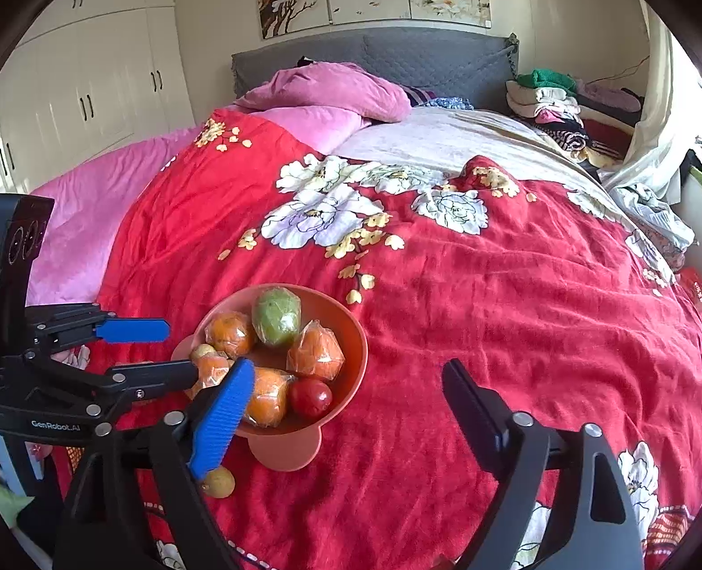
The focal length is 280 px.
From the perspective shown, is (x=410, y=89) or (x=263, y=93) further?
(x=410, y=89)

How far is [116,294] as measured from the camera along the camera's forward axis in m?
0.296

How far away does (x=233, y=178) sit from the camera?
1.286 ft

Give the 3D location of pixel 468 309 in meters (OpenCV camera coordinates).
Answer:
(0.099, 0.020, 0.216)

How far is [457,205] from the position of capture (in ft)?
1.115

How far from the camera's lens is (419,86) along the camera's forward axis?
1.456m

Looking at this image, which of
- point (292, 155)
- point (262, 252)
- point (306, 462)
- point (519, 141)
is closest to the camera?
point (306, 462)

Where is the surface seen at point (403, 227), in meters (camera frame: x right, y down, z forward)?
(0.057, -0.063, 0.294)

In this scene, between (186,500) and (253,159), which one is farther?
(253,159)

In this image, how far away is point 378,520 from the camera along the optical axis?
0.368 feet

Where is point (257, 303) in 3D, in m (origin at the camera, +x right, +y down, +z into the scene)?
(-0.073, 0.015, 0.208)

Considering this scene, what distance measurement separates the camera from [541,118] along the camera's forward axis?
998 mm

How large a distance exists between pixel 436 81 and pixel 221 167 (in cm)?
173.4

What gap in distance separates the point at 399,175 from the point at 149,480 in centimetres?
52.7

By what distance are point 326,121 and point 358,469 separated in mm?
707

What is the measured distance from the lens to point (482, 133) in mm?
764

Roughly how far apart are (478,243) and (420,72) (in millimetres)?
1798

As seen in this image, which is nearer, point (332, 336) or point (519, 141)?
point (332, 336)

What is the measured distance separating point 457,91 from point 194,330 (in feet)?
6.458

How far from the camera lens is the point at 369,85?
2.487ft

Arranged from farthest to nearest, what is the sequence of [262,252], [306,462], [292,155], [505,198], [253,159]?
[292,155], [253,159], [505,198], [262,252], [306,462]

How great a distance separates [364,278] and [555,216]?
0.307m

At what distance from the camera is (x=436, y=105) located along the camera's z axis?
4.449ft
